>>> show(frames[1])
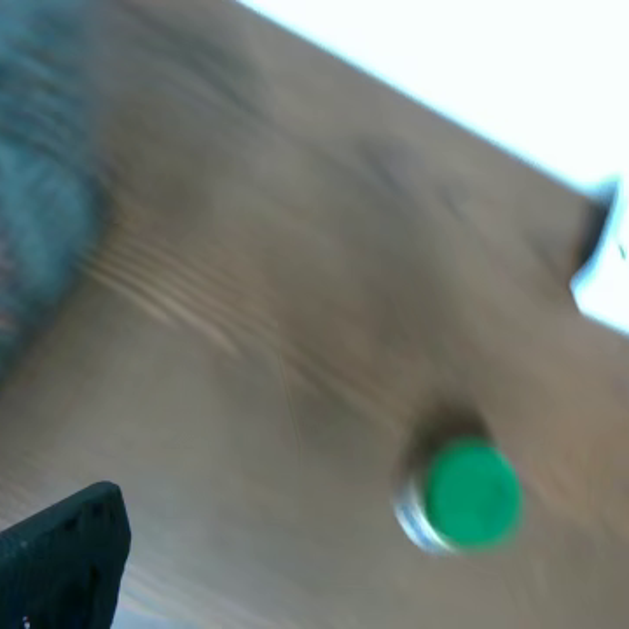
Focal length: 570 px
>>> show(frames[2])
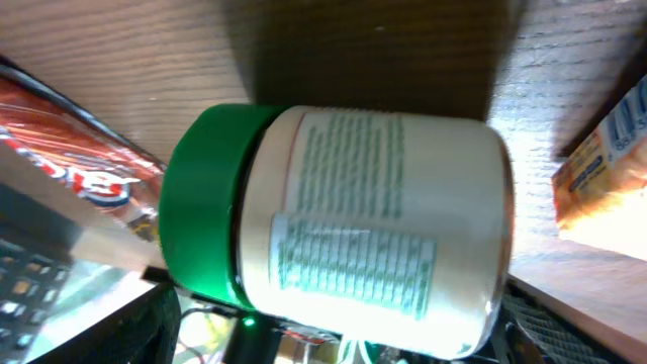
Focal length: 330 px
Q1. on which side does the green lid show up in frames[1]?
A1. Right.

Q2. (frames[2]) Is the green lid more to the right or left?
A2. Left.

